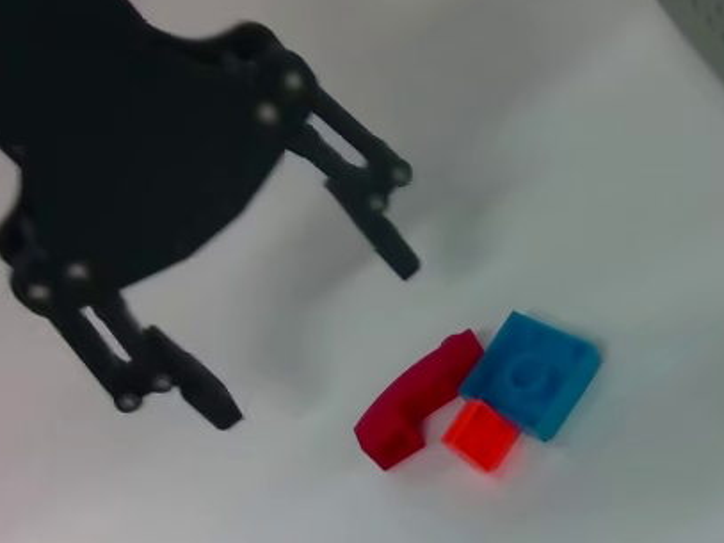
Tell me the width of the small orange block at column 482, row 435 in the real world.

0.019 meters

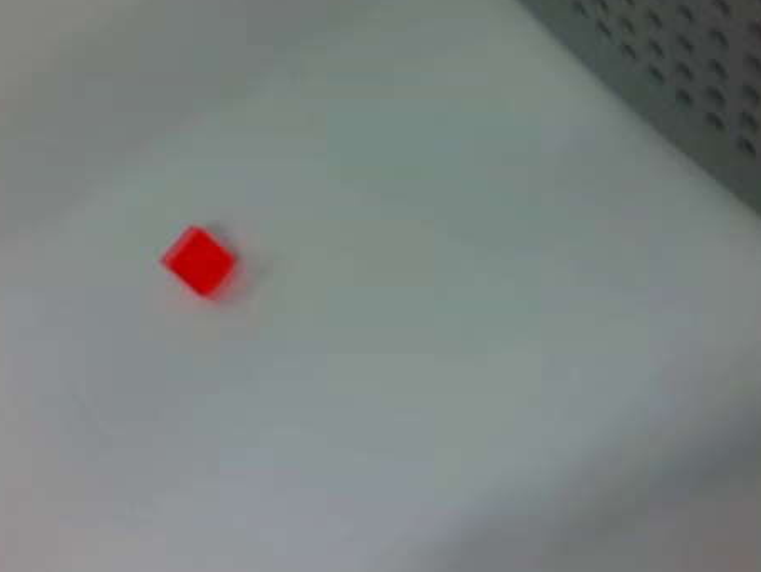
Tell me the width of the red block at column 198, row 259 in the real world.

0.019 meters

